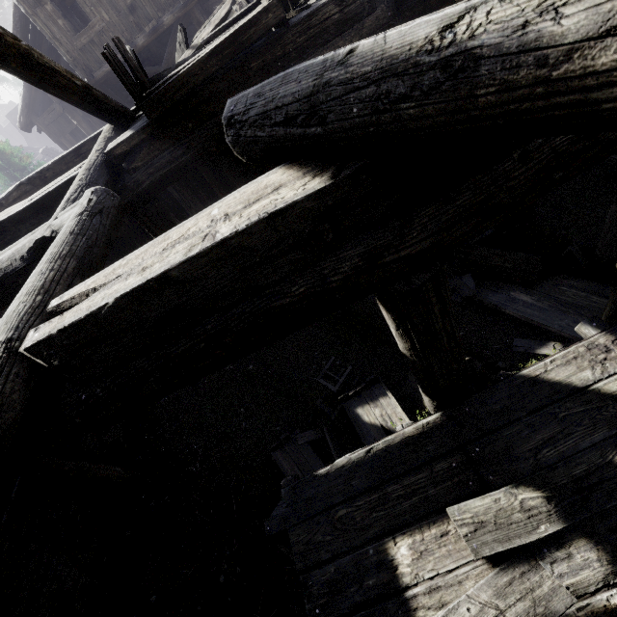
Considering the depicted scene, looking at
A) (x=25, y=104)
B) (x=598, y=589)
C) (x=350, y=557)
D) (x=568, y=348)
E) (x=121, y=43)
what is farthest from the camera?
(x=25, y=104)

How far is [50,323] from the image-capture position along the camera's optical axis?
1.74m

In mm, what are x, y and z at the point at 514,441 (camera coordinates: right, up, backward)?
(2020, -1301, -3027)

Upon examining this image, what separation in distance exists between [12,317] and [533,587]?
4256mm

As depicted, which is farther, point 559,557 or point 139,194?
point 139,194

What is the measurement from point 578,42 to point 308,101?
0.97 m

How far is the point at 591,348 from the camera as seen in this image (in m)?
3.20

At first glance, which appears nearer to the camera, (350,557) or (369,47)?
(369,47)

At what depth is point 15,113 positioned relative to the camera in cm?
3994

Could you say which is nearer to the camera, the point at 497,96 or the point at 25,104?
the point at 497,96

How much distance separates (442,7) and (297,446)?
774 cm

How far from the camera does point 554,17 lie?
2.62ft

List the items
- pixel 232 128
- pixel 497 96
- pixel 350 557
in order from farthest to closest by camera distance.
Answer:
pixel 350 557 → pixel 232 128 → pixel 497 96

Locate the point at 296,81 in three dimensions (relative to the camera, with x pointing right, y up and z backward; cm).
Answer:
(-6, 108, -147)

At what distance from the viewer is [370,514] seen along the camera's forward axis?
3.18 metres

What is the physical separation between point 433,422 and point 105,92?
52.6ft

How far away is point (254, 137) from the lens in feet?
5.74

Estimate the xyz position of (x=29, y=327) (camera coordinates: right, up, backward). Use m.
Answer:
(-1.76, -0.12, -1.95)

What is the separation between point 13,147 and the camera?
2059 centimetres

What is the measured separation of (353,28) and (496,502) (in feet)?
19.6

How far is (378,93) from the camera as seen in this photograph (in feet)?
3.88

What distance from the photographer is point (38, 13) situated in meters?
10.2

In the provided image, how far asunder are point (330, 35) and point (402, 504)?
19.5 feet
